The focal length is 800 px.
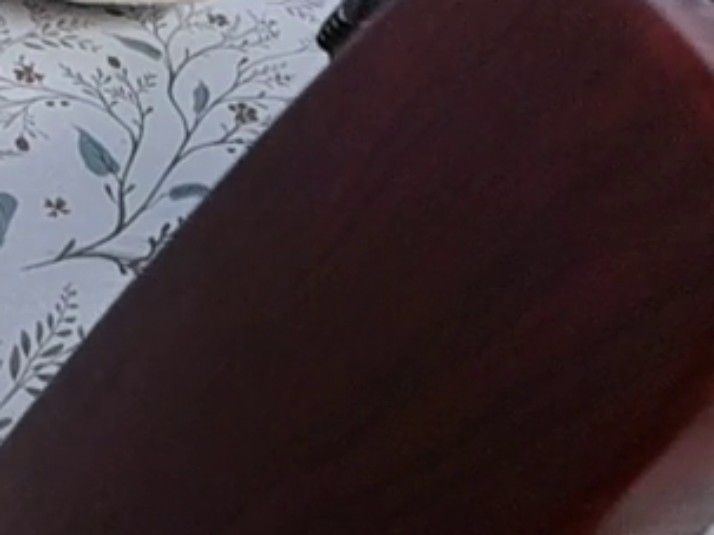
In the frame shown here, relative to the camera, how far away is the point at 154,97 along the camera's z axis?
363 millimetres

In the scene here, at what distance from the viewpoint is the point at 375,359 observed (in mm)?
72

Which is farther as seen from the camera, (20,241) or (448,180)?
(20,241)

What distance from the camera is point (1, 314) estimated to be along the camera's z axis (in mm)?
245

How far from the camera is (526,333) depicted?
2.49 inches

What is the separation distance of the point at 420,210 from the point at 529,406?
20 millimetres

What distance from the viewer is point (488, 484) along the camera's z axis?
0.206 feet

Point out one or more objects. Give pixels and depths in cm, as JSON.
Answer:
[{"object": "metronome", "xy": [394, 385], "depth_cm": 7.0}]

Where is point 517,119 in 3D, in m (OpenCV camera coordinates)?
(0.014, -0.013, 0.067)

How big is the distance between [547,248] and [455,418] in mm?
16

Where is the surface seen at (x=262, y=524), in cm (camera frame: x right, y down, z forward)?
(-0.9, 2.5, 7.6)

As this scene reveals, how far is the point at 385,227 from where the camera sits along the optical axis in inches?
2.91

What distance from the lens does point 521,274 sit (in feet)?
0.211

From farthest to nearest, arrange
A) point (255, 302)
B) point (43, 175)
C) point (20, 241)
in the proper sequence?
point (43, 175), point (20, 241), point (255, 302)

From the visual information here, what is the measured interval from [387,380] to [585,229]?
0.072 ft

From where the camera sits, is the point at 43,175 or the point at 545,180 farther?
the point at 43,175

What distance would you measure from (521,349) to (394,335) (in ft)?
0.041

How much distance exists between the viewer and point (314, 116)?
8.2 centimetres
